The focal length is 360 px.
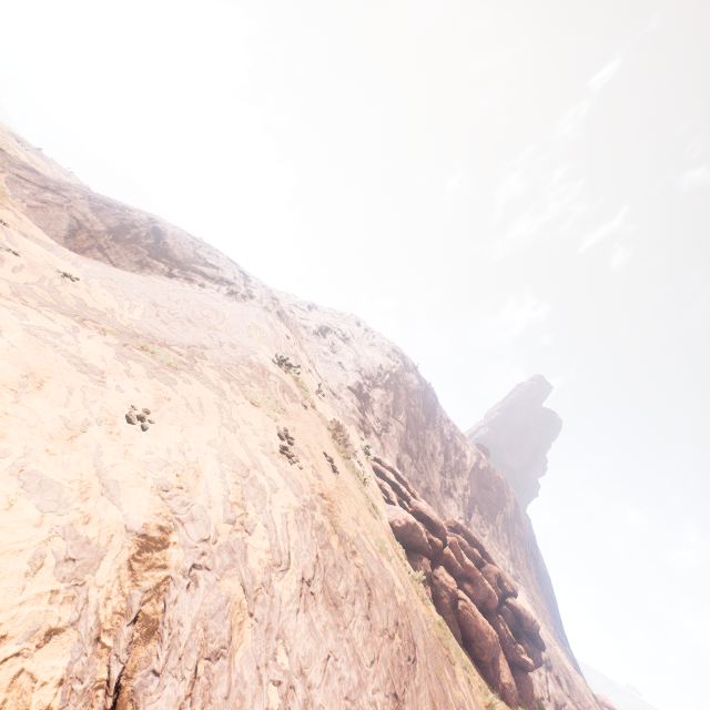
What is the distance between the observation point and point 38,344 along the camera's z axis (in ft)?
16.9

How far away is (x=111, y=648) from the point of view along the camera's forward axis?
2.93 meters

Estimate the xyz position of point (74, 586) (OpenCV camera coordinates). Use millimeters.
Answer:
(-2330, 1924, 2953)

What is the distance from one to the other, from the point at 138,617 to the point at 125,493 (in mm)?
1278

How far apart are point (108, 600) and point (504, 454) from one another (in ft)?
266

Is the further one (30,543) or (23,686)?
(30,543)

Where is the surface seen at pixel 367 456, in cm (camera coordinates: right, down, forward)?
(73, 584, 2042)

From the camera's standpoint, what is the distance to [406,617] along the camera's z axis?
814 cm

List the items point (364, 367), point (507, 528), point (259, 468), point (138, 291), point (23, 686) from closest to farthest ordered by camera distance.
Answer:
point (23, 686), point (259, 468), point (138, 291), point (364, 367), point (507, 528)

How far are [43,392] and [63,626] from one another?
2.73m

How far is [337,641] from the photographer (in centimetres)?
582

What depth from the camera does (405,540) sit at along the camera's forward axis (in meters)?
15.7

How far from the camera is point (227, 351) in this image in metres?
13.0

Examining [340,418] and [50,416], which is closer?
[50,416]

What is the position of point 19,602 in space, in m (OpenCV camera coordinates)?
(-2.42, 1.79, 2.56)

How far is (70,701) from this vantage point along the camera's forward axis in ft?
8.35

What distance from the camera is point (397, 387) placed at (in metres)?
36.3

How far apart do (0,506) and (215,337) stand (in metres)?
10.9

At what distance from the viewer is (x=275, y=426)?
368 inches

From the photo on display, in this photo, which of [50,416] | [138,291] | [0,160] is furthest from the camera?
[0,160]

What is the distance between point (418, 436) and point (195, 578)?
35.8 meters

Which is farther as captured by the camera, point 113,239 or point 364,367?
point 364,367

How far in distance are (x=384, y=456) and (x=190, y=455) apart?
21604 mm
